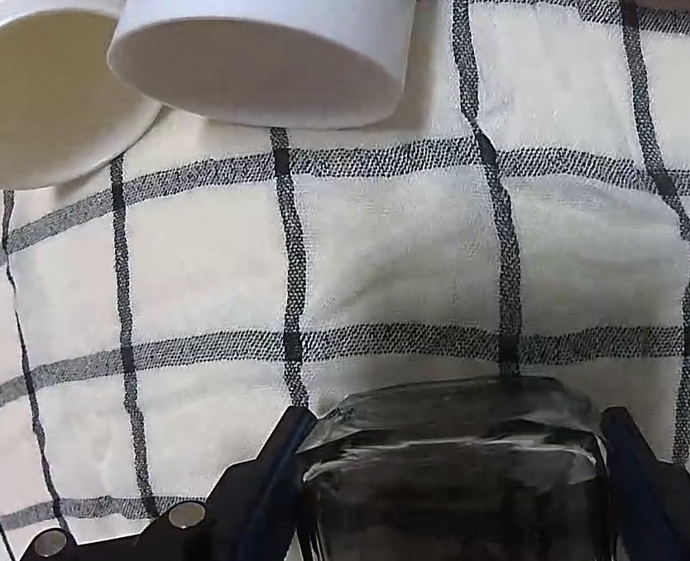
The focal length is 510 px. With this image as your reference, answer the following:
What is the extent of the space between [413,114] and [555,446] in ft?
0.29

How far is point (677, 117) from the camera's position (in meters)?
0.11

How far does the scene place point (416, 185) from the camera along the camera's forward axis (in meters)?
0.13

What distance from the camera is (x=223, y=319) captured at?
144 mm

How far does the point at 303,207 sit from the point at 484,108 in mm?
55

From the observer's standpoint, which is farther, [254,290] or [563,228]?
[254,290]

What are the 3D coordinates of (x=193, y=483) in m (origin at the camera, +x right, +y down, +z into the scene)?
(-0.051, 0.063, 0.149)

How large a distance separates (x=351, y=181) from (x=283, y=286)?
0.110 feet

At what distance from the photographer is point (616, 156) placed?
4.53 inches

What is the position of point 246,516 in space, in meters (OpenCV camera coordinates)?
(-0.019, 0.041, 0.082)

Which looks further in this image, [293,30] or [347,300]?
[347,300]

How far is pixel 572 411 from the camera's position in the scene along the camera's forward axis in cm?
9.6

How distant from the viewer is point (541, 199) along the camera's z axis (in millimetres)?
120

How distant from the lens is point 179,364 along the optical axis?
0.488ft

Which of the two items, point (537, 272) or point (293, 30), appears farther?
point (537, 272)

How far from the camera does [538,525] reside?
0.09m

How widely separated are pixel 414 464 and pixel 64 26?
12.5 centimetres
